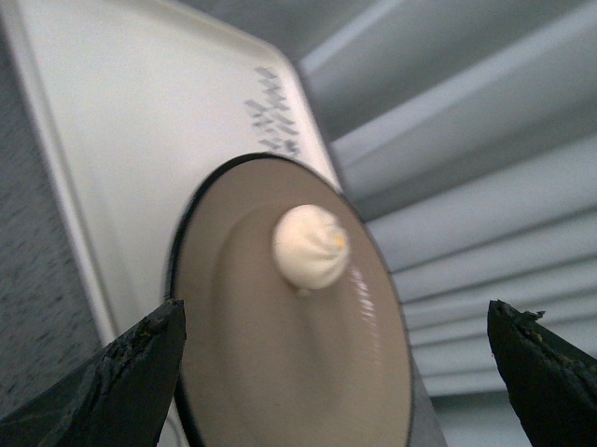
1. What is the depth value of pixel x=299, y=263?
Around 9.0 inches
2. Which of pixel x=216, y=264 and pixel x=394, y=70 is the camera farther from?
Pixel x=394, y=70
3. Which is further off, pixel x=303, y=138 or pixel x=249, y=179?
Pixel x=303, y=138
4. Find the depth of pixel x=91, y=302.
Around 6.9 inches
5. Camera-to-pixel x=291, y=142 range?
Around 14.9 inches
